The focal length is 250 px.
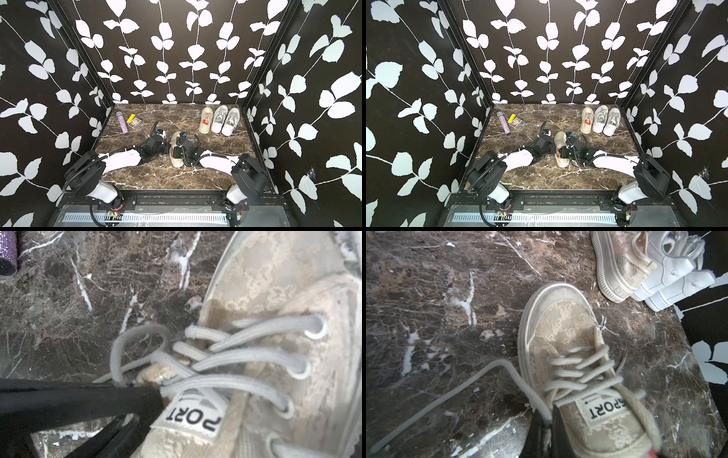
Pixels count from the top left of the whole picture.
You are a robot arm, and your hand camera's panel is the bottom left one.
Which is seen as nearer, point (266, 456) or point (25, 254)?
point (266, 456)

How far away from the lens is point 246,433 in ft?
0.246

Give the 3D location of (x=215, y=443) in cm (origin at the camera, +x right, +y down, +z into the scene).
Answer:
(1.1, 3.0, 7.7)

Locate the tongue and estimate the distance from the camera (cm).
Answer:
[195, 418], 8.7 cm

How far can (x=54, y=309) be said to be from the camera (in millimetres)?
306

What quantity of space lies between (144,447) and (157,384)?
34 mm

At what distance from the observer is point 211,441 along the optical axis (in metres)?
0.078

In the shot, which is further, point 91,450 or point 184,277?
point 184,277

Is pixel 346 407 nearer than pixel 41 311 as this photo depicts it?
Yes

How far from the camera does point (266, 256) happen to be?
13.2cm

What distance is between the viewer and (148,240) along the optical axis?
0.854 feet

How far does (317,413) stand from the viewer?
8.4 cm

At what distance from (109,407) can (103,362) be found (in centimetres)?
14.6

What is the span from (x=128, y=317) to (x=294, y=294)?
166 millimetres

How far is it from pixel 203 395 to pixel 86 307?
0.725 ft

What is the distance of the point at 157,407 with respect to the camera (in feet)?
0.390

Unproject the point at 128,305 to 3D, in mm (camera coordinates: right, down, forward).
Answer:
(-52, -34, 249)

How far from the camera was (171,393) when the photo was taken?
11.3 cm
